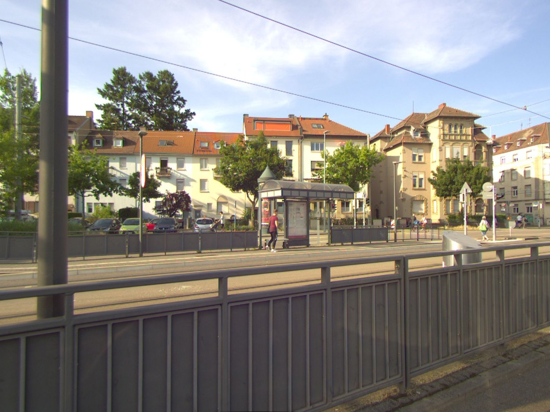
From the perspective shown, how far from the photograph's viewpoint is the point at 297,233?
16750mm

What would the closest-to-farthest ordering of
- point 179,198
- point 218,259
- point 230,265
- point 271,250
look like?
1. point 230,265
2. point 218,259
3. point 271,250
4. point 179,198

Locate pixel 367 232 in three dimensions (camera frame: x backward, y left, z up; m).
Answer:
(-19.45, -5.22, -1.46)

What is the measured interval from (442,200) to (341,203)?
14.5 metres

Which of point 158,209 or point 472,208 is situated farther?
point 472,208

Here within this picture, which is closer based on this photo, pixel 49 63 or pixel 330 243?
pixel 49 63

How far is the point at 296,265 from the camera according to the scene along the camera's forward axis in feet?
34.4

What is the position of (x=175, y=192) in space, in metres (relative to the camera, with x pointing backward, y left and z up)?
(-41.59, 12.40, 1.59)

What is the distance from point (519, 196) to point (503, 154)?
9514 millimetres

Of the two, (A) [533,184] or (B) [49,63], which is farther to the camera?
(A) [533,184]

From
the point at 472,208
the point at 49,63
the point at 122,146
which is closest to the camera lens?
the point at 49,63

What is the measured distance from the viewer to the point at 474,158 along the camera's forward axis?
52309mm

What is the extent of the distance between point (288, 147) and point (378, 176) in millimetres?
15978

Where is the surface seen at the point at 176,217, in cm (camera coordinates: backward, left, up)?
(-4210, 1241, -134)

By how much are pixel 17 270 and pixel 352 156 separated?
34.8m

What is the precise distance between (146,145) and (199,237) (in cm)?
3787

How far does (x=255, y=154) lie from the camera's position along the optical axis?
36101 millimetres

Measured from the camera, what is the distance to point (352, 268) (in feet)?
32.2

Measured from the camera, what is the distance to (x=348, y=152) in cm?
3998

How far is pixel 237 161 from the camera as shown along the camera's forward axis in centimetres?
3808

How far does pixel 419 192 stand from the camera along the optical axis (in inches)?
2074

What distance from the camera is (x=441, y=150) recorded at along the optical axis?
168ft

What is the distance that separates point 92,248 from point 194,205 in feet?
119
